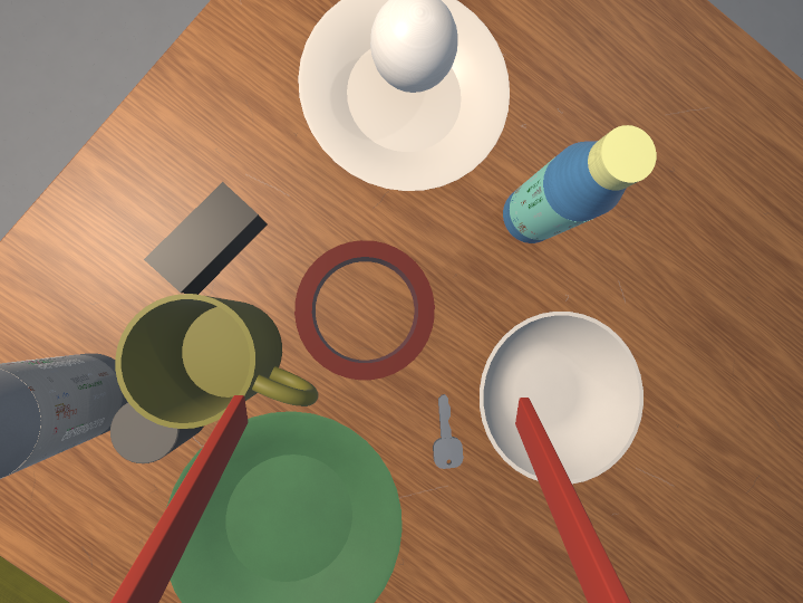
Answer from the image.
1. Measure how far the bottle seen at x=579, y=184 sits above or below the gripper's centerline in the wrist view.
Up: 5 centimeters
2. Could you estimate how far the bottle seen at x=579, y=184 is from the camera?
24 centimeters
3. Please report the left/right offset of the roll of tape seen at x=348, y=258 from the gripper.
Left: 3 centimeters
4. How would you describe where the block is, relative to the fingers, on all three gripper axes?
Left: 12 centimeters, up: 1 centimeter and forward: 18 centimeters
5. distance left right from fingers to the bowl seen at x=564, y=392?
Right: 14 centimeters
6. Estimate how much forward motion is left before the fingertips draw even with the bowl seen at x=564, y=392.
18 centimeters
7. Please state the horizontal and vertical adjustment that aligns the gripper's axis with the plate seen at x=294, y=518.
Left: 7 centimeters and down: 19 centimeters
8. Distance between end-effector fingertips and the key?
22 centimeters
